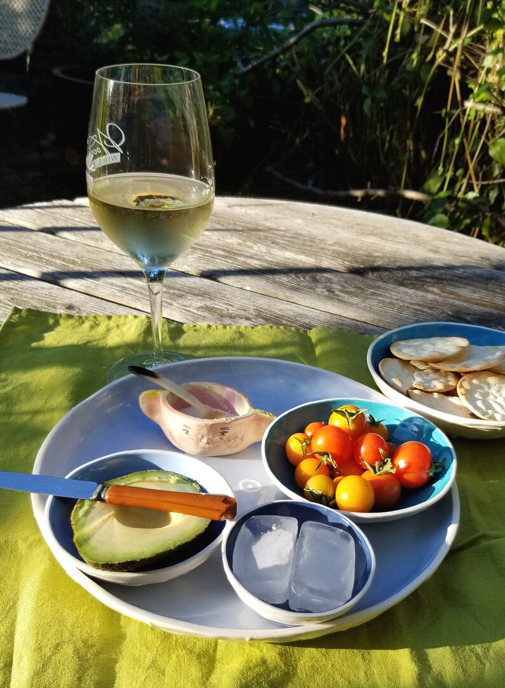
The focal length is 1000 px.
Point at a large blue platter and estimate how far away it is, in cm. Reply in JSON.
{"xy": [252, 488], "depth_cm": 67.9}
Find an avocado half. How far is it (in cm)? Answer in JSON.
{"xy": [136, 528], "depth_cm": 59.9}
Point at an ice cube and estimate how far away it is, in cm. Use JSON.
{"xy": [321, 568], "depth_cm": 58.2}
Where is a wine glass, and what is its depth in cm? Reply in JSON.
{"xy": [149, 174], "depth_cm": 75.5}
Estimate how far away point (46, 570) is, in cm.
61.4
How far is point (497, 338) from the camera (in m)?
0.853
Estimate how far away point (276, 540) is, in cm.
60.2
